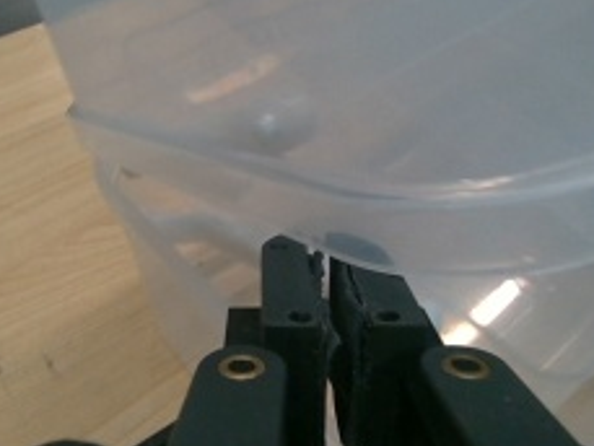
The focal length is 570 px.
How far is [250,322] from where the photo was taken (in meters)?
0.09

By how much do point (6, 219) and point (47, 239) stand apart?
0.03 m

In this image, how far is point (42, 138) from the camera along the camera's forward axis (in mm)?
362

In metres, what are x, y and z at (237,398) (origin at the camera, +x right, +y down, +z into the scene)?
(-0.007, 0.021, 0.066)

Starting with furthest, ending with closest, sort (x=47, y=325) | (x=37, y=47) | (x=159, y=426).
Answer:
(x=37, y=47) → (x=47, y=325) → (x=159, y=426)

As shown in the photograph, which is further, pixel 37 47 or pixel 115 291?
pixel 37 47

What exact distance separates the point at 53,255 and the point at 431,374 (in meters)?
0.27

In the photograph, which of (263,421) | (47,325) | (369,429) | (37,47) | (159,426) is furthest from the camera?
(37,47)

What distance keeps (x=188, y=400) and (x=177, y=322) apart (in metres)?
0.20

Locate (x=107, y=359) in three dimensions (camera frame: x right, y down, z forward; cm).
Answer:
(-8.9, 6.4, 25.7)

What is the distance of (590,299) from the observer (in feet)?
0.95

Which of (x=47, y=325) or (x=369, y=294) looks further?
(x=47, y=325)

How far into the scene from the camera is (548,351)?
26.9 centimetres

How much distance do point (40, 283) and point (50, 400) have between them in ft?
0.22

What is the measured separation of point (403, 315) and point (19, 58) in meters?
0.43

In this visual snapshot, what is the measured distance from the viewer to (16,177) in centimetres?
33.7

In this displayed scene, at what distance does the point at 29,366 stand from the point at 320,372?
0.22 m

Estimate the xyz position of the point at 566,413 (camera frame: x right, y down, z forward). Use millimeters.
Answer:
(118, 84, 251)

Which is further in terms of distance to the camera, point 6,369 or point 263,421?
point 6,369

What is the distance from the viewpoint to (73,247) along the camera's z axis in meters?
0.30

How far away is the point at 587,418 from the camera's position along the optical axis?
250 mm

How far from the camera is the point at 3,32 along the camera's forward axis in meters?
1.54

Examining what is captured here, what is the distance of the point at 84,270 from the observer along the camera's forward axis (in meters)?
0.29
